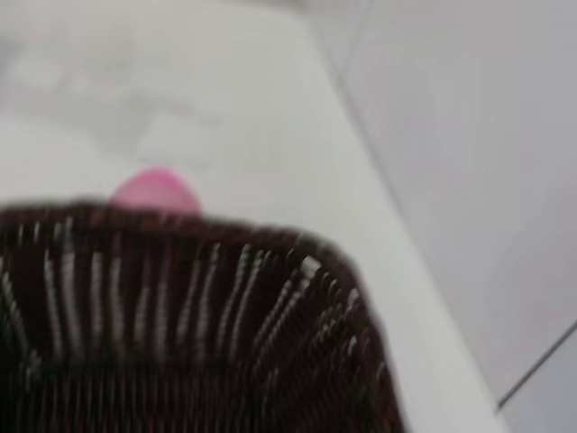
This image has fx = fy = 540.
Let me know whether the point at [244, 136] is farther from the camera than 10 in.
[1] Yes [2] No
-> 1
How far does the camera sit from the point at [500, 97]?
[1] 7.4 in [2] 14.6 in [3] 58.0 in [4] 29.1 in
-> 2
Depth order question: does the point at [400, 92] come after the point at [532, 186] going away from the camera?
[1] No [2] Yes
-> 2
I want to know how far the point at [554, 20] is from the camera.
[1] 47.3 in [2] 24.9 in [3] 6.9 in [4] 13.1 in
-> 4
Tell which is farther away: the point at [302, 209] or the point at [236, 112].
[1] the point at [236, 112] [2] the point at [302, 209]
-> 1
